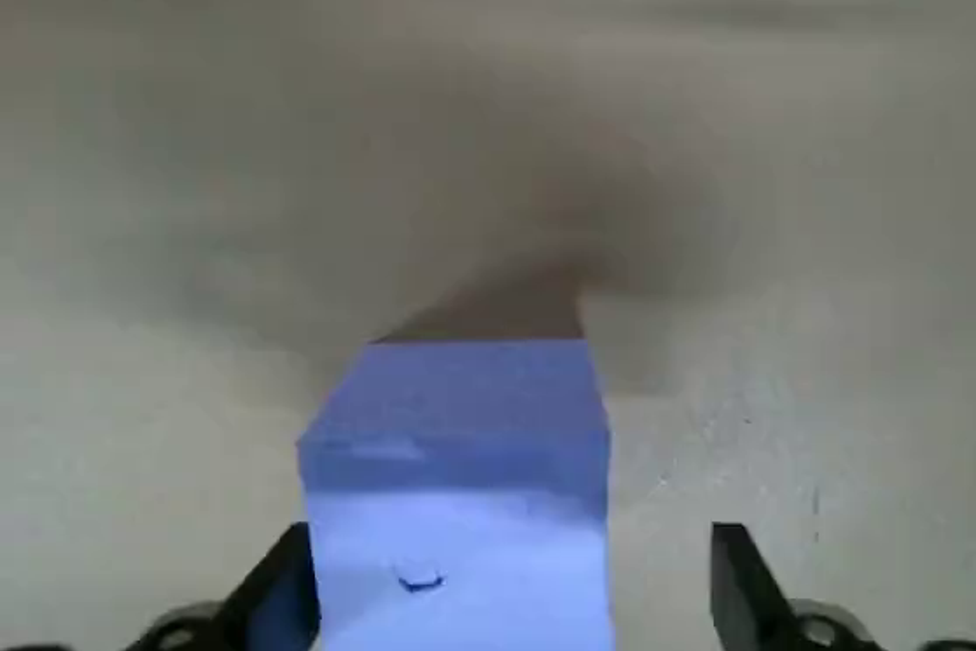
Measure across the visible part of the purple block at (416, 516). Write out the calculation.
Physical size ≈ 5.5 cm
Edges: (309, 524), (607, 502)
Apparent size = √((607 − 309)² + (524 − 502)²) = 299 px
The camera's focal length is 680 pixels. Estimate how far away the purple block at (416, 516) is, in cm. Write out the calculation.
Depth = focal length × physical size / apparent size = 680 × 5.5 / 299 = 12.5 cm
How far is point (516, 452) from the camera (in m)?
0.12
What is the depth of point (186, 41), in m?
0.16
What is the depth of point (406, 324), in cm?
18.2
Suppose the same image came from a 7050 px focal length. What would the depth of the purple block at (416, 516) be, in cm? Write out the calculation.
Depth = focal length × physical size / apparent size = 7050 × 5.5 / 299 = 129.7 cm
